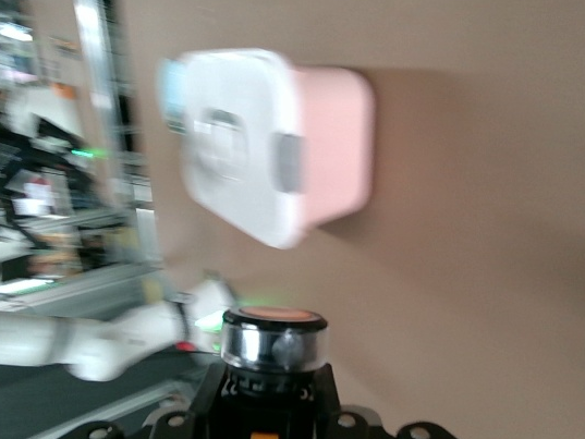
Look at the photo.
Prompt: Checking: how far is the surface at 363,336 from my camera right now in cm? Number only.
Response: 66.3

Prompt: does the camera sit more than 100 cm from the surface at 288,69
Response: no

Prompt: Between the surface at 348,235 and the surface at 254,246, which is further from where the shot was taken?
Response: surface at 254,246

